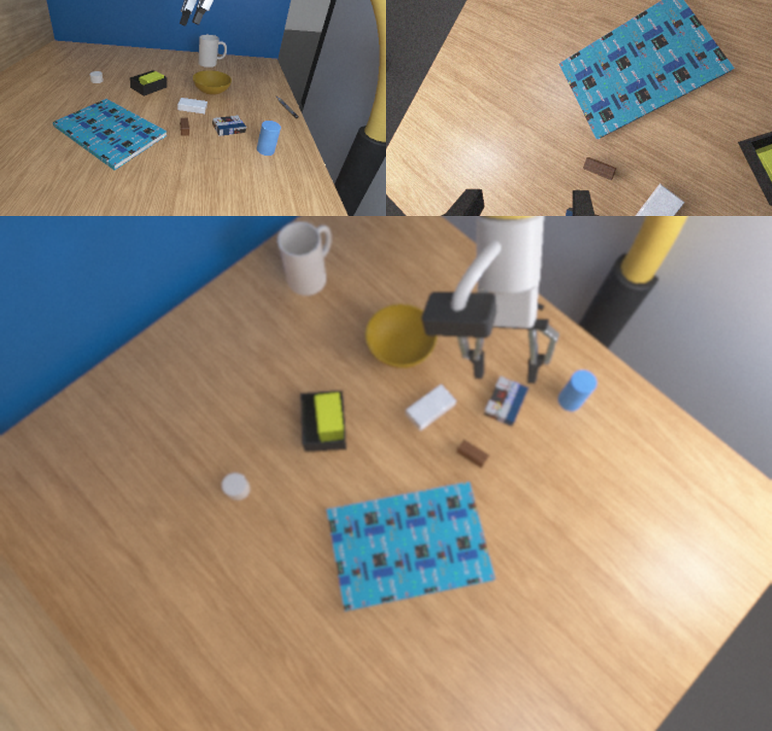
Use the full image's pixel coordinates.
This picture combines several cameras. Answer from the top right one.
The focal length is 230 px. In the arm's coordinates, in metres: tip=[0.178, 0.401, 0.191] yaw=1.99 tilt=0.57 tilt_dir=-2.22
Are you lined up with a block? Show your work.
Block: at (600, 168)
Spot straight below the gripper: (600, 168)
Gap right in the image ≈ -0.001 m
Gap up in the image ≈ 0.001 m
Image right, in the arm's axes = (cos(yaw), sin(yaw)) = (cos(1.99), sin(1.99)) = (-0.407, 0.913)
Image up, in the arm's axes = (-sin(yaw), cos(yaw)) = (-0.913, -0.407)
Move = gap right × image right + gap up × image up = -0.001 × (-0.407, 0.913) + 0.001 × (-0.913, -0.407) = (-0.001, -0.001) m
New position = tip + move = (0.178, 0.401) + (-0.001, -0.001) = (0.177, 0.400) m
Length of the move = √((-0.001)² + (-0.001)²) = 0.001 m
Lined up (within 0.02 m)? 0.001 < 0.02, so yes
